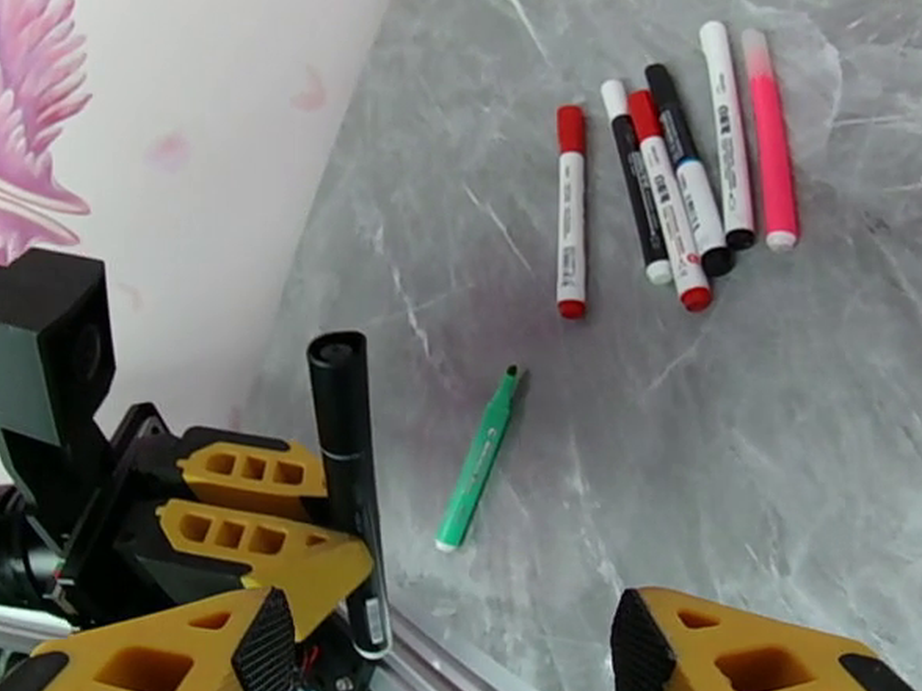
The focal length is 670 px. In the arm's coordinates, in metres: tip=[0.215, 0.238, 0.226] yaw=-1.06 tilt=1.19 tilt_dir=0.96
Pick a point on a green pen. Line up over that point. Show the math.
Green pen: pixel (485, 445)
Spot straight below the gripper: (844, 578)
Gap right in the picture ≈ -0.200 m
Gap up in the picture ≈ 0.112 m
Picture right, in the arm's axes = (cos(yaw), sin(yaw)) = (cos(-1.06), sin(-1.06)) = (0.489, -0.872)
Picture up, in the arm's axes = (-sin(yaw), cos(yaw)) = (0.872, 0.489)
Move = gap right × picture right + gap up × picture up = -0.200 × (0.489, -0.872) + 0.112 × (0.872, 0.489) = (0.000, 0.229) m
New position = tip + move = (0.215, 0.238) + (0.000, 0.229) = (0.215, 0.467) m
Length of the move = √(0.000² + 0.229²) = 0.229 m
Lined up before moving (within 0.02 m)? 0.229 ≥ 0.02, so no
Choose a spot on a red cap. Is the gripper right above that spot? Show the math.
Red cap: pixel (568, 115)
Spot straight below the gripper: (844, 578)
Gap right in the picture ≈ -0.103 m
Gap up in the picture ≈ 0.307 m
Picture right, in the arm's axes = (cos(yaw), sin(yaw)) = (cos(-1.06), sin(-1.06)) = (0.489, -0.872)
Picture up, in the arm's axes = (-sin(yaw), cos(yaw)) = (0.872, 0.489)
Move = gap right × picture right + gap up × picture up = -0.103 × (0.489, -0.872) + 0.307 × (0.872, 0.489) = (0.217, 0.240) m
New position = tip + move = (0.215, 0.238) + (0.217, 0.240) = (0.432, 0.478) m
Length of the move = √(0.217² + 0.240²) = 0.324 m
Lined up (within 0.02 m)? 0.324 ≥ 0.02, so no
